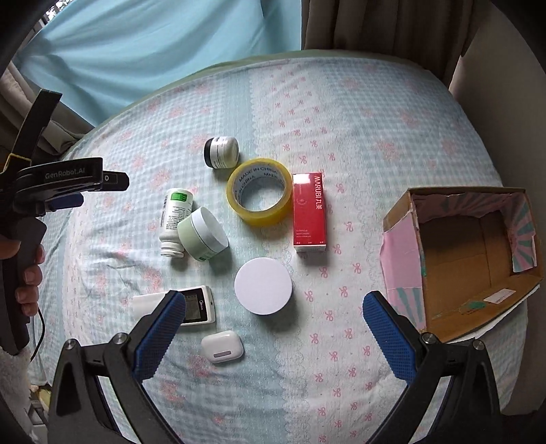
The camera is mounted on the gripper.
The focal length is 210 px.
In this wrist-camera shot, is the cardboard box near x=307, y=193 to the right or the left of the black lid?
right

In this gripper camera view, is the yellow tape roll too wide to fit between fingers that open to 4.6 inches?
no

